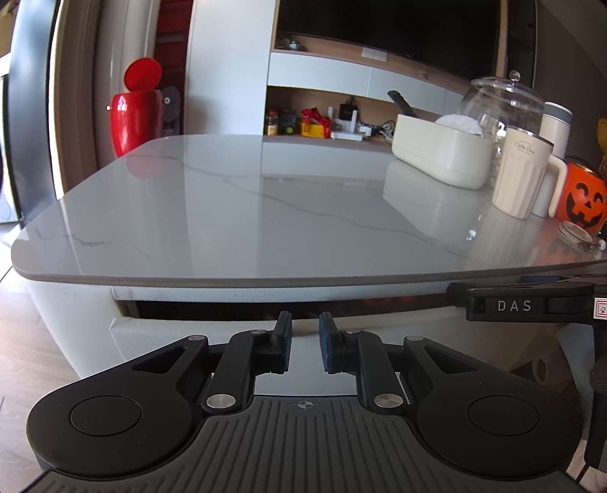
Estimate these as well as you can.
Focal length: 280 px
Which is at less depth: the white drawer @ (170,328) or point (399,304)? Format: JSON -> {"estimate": "white drawer @ (170,328)"}
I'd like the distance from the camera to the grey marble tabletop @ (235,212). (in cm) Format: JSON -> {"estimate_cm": 24.9}
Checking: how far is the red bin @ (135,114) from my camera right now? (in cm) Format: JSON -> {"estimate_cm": 98.3}
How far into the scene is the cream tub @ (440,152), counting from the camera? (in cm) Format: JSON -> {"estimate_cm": 45.7}
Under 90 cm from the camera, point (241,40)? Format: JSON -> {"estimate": false}
